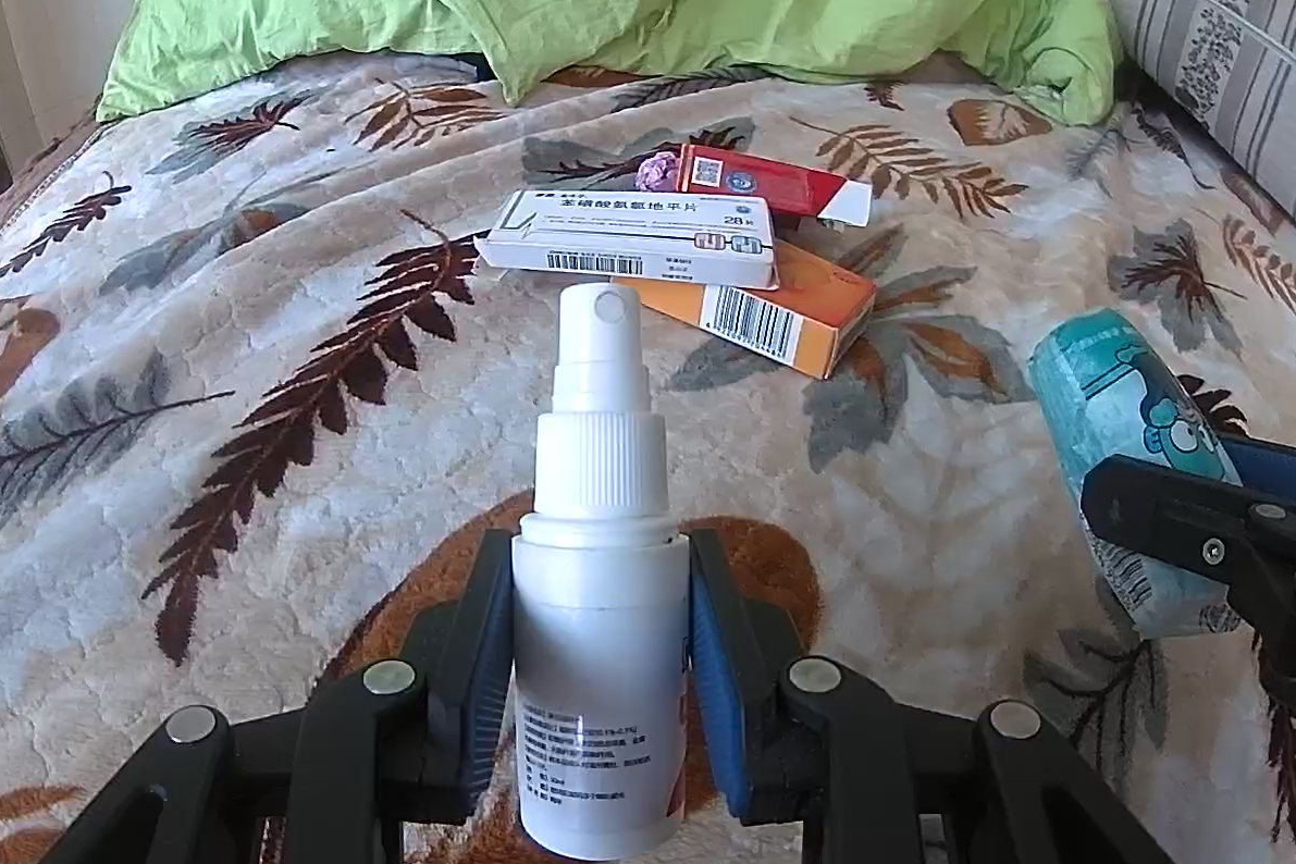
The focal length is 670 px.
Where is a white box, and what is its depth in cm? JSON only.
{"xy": [636, 235], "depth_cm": 25.3}
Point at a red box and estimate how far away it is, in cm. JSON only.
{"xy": [766, 181], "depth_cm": 27.8}
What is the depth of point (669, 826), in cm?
9.7
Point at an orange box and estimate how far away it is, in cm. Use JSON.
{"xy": [766, 311], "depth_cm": 24.5}
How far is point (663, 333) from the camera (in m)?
0.268
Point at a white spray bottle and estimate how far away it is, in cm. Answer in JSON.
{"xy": [600, 632], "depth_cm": 9.4}
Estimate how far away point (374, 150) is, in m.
0.416
